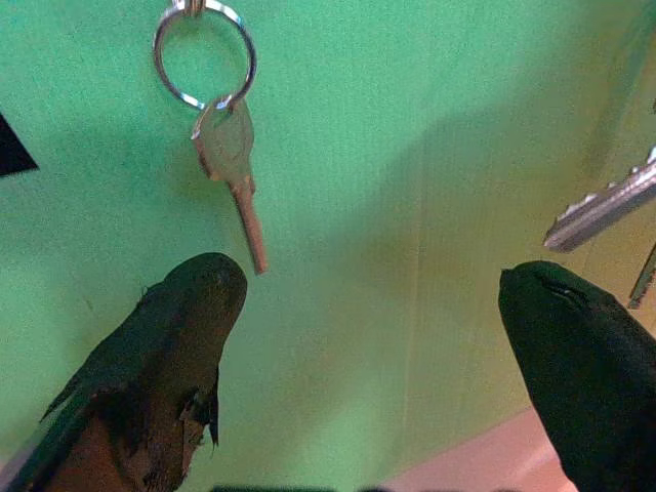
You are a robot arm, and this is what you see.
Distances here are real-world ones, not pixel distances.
Question: Measure the spot at (530, 162) to the spot at (381, 57), straight line.
Answer: 8.4cm.

Question: Checking: how far is the spot at (589, 321) from the spot at (17, 23)?
Answer: 12.3cm.

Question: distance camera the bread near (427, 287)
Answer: I'd need a view that shows the bread, and this one doesn't.

